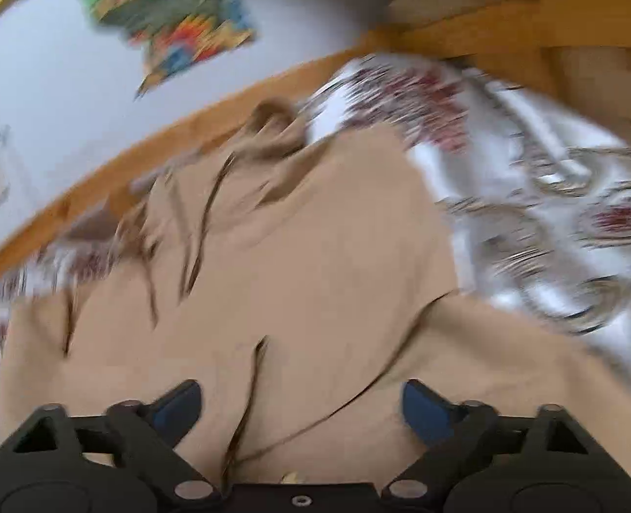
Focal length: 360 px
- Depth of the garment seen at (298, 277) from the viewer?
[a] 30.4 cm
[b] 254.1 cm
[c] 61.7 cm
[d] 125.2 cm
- a
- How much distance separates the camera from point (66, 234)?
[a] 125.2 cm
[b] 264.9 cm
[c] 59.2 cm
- c
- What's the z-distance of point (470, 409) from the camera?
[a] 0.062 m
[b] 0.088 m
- b
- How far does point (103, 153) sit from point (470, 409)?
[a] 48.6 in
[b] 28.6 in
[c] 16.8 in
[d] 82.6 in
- b
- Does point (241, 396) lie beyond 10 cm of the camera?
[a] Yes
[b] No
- a
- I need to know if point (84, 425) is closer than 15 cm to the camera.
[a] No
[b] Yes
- b
